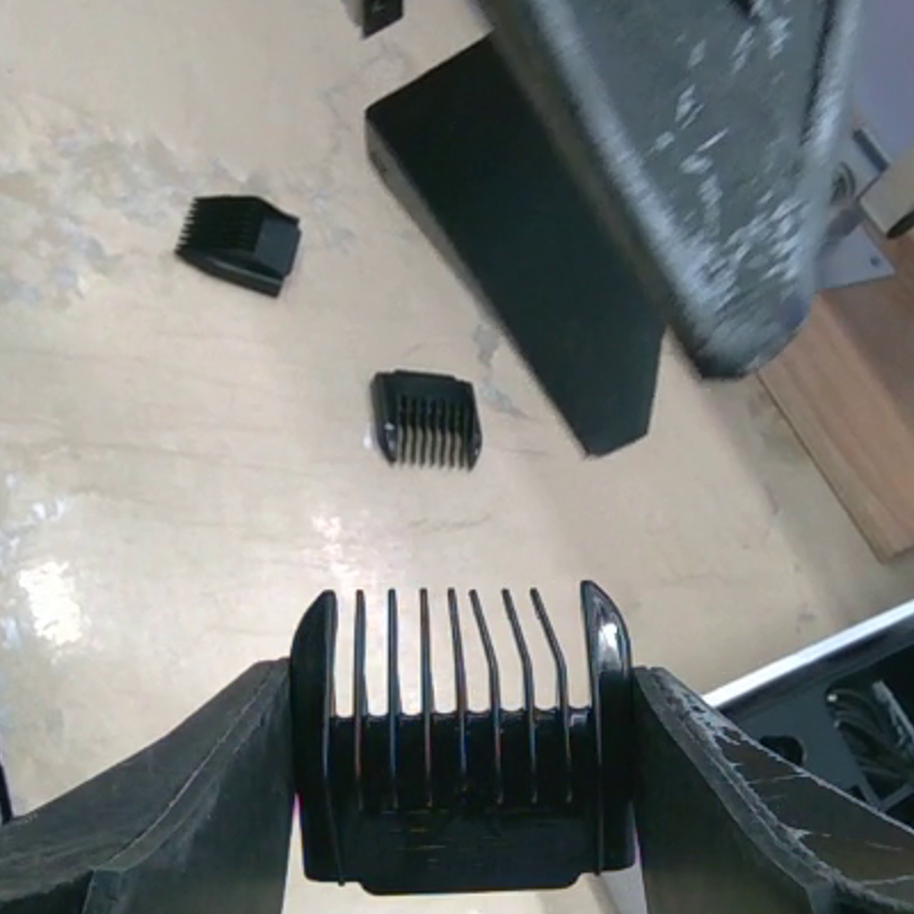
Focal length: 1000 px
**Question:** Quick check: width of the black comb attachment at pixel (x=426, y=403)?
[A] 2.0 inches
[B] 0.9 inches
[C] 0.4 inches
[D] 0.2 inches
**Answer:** [A]

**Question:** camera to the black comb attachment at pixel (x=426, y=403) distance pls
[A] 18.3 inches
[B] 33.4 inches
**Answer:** [A]

